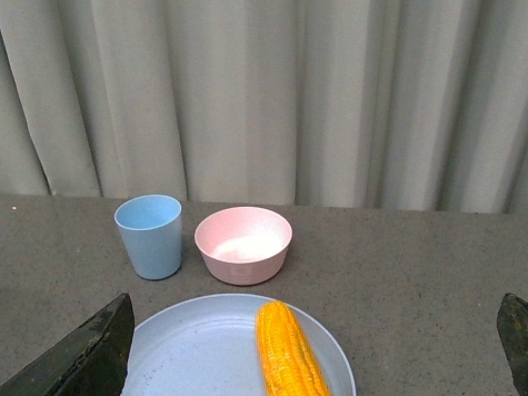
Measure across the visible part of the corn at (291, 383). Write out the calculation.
True size ≈ 4.9 cm
Opposite edges: (266, 390), (323, 376)
Apparent size = √((323 − 266)² + (390 − 376)²) = 59 px
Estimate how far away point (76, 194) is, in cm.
72.2
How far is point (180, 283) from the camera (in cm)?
53.7
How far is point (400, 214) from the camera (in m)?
0.67
